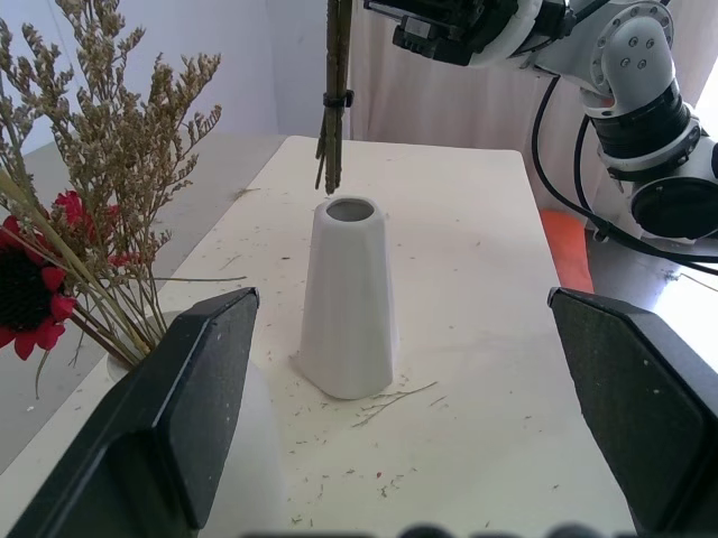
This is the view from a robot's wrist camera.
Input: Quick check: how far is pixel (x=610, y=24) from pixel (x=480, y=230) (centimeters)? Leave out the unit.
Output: 28
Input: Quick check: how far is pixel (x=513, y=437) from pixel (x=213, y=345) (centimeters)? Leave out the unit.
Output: 28
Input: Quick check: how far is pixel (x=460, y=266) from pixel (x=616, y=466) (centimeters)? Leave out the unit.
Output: 40
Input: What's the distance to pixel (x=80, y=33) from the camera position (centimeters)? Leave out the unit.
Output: 14
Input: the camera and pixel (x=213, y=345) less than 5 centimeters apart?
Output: No.
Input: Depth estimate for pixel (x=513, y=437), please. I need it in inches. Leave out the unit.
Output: 12
